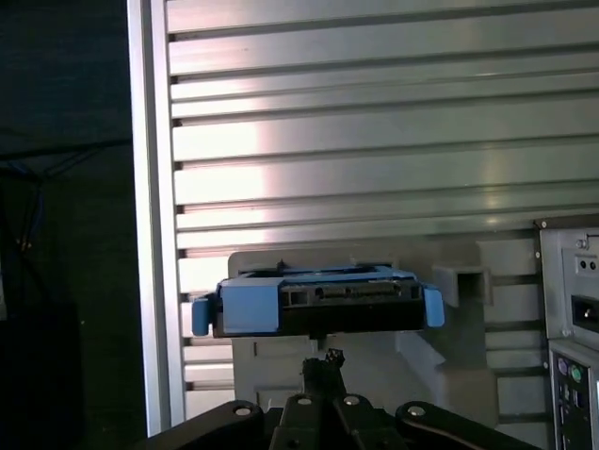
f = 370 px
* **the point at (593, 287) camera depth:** 27.3cm
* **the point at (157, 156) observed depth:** 34.1cm
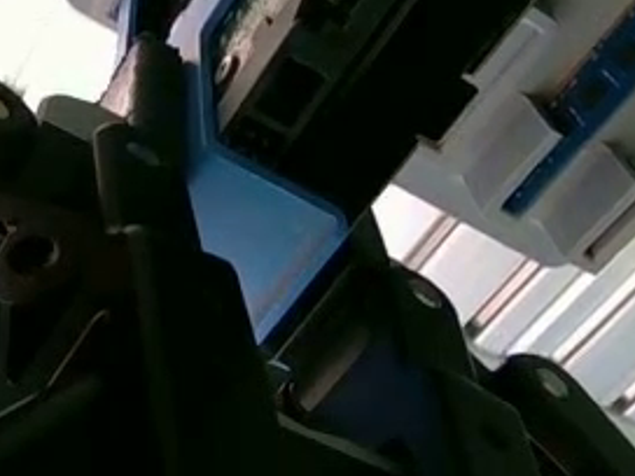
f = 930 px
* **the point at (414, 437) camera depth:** 9.9cm
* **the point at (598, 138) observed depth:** 32.8cm
